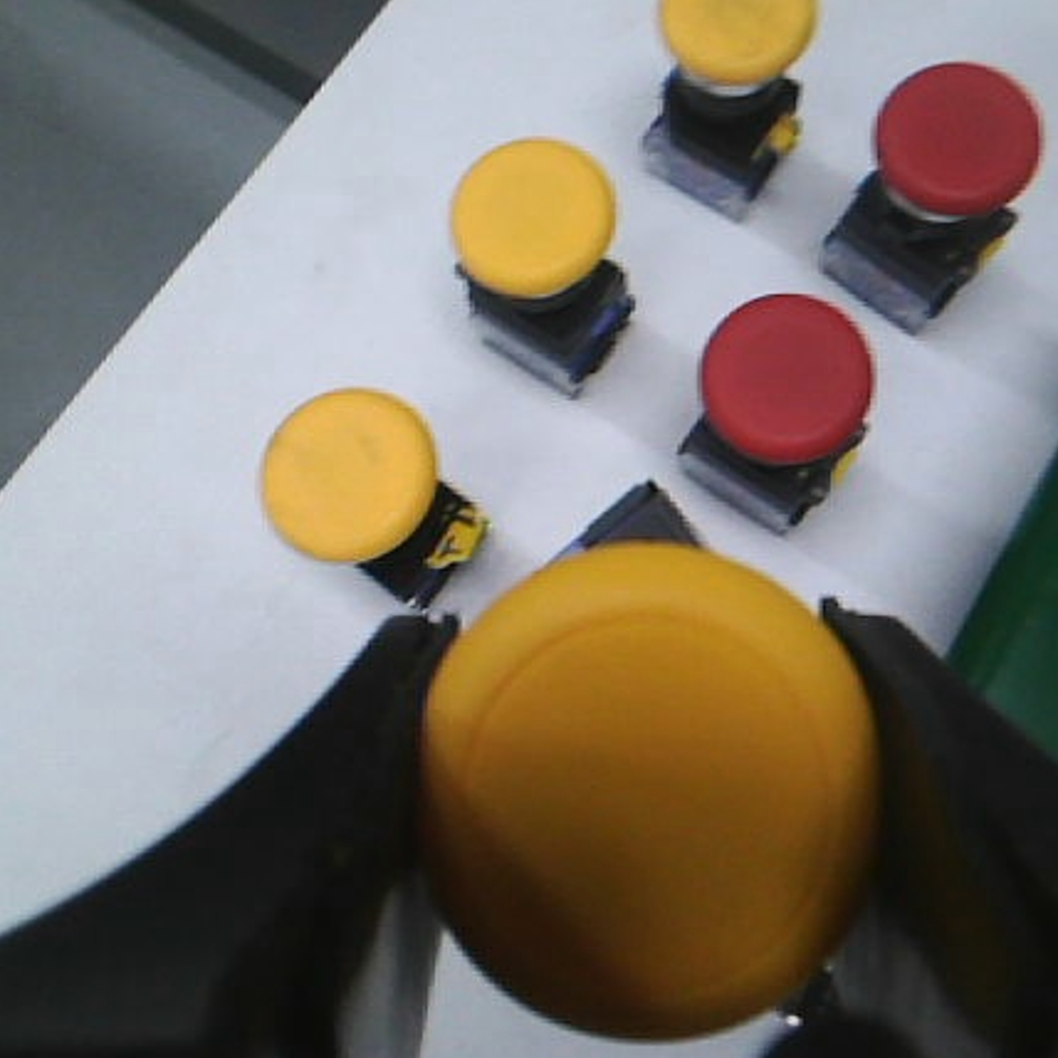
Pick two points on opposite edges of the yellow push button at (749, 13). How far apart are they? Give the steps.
Actual size ≈ 3.6 cm
Endpoints: (661, 13), (814, 13)
Size in pixels = 814 − 661 = 153 px
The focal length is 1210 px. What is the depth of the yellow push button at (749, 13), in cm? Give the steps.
Depth = focal length × actual size / size in pixels = 1210 × 3.6 / 153 = 28.5 cm
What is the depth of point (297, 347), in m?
0.35
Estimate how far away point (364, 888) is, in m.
0.08
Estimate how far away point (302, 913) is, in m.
0.07
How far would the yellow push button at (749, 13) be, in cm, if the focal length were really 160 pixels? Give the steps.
Depth = focal length × actual size / size in pixels = 160 × 3.6 / 153 = 3.8 cm
